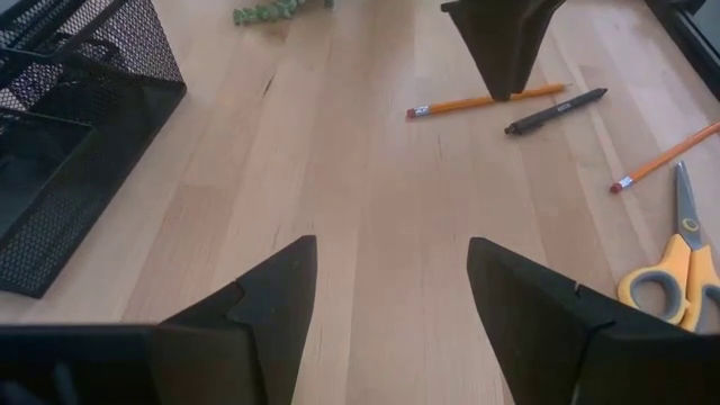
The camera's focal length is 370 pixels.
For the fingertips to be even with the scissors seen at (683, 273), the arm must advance 13.0 cm.
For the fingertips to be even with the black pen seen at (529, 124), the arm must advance 24.9 cm.
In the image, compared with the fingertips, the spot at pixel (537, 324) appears lower.
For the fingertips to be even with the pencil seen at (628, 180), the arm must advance 20.4 cm.
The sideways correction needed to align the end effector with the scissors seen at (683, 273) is 22.0 cm right.
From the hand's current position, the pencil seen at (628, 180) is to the right.
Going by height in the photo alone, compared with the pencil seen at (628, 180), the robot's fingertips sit lower.
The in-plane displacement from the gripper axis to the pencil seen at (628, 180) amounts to 21.9 cm right and 3.6 cm down.
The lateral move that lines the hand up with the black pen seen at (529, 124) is 14.7 cm right.
